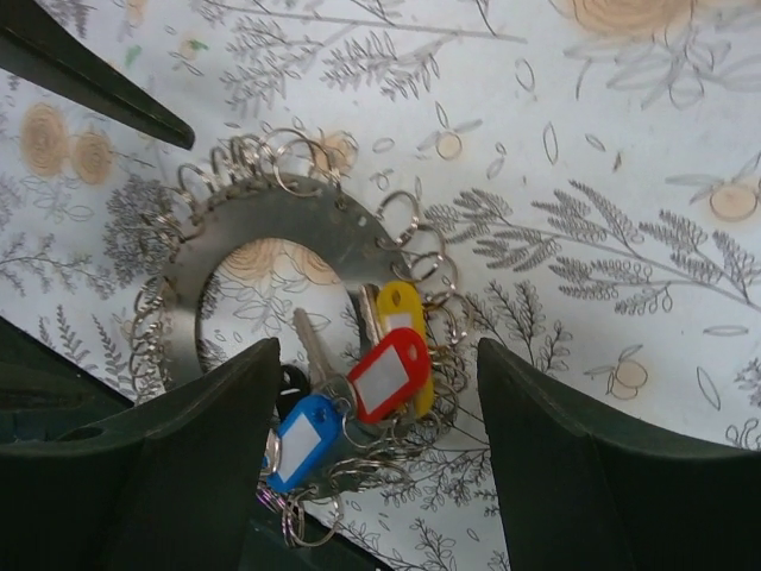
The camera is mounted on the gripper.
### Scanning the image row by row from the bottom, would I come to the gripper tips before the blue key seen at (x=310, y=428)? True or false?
False.

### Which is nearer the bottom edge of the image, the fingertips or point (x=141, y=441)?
Point (x=141, y=441) is closer to the bottom edge than the fingertips.

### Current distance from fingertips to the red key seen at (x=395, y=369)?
The fingertips are 17 mm from the red key seen at (x=395, y=369).

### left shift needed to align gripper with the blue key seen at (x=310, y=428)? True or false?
true

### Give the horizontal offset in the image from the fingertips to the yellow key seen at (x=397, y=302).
About 7 mm right.

